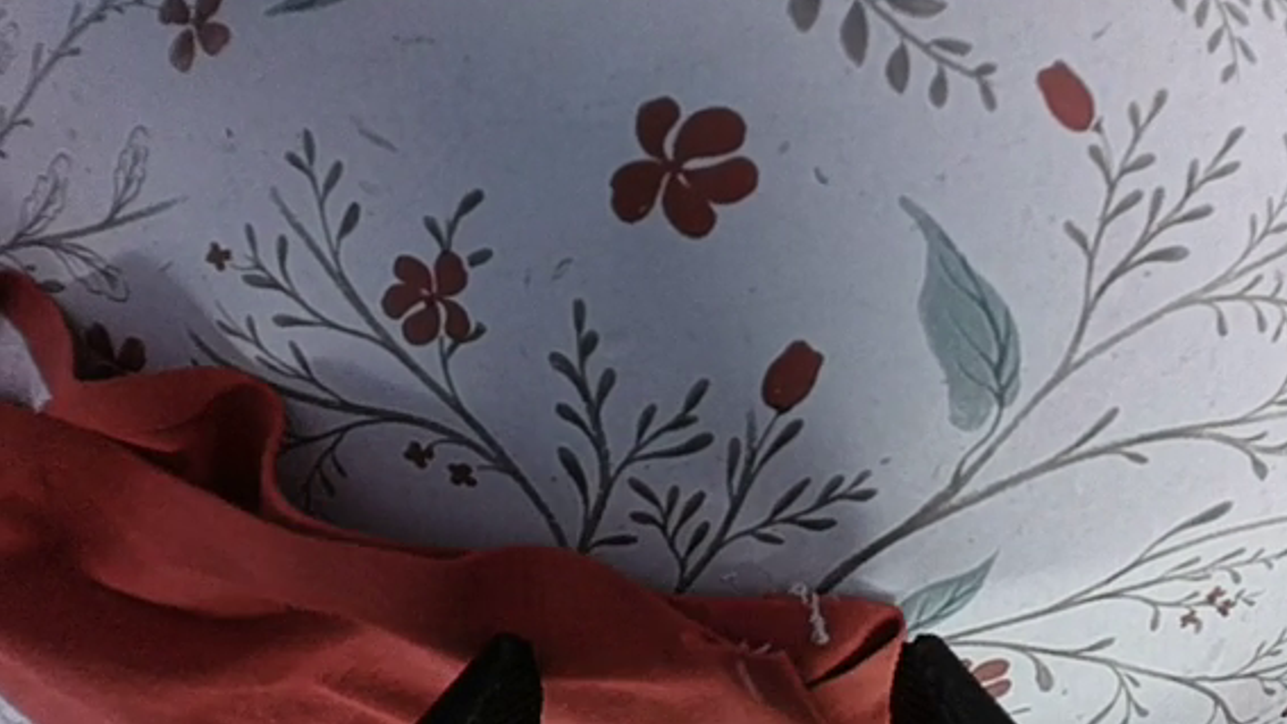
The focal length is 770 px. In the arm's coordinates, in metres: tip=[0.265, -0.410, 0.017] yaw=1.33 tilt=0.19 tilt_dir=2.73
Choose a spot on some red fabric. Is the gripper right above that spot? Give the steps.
Red fabric: pixel (219, 650)
Where the gripper would land: (716, 644)
Gap right in the picture ≈ -0.074 m
Gap up in the picture ≈ -0.003 m
Picture right, in the arm's axes = (cos(yaw), sin(yaw)) = (cos(1.33), sin(1.33)) = (0.238, 0.971)
Picture up, in the arm's axes = (-sin(yaw), cos(yaw)) = (-0.971, 0.238)
Move = gap right × picture right + gap up × picture up = -0.074 × (0.238, 0.971) + (-0.003) × (-0.971, 0.238) = (-0.015, -0.073) m
New position = tip + move = (0.265, -0.410) + (-0.015, -0.073) = (0.250, -0.483) m
Distance to move = √((-0.015)² + (-0.073)²) = 0.075 m
Lined up (within 0.02 m)? 0.075 ≥ 0.02, so no
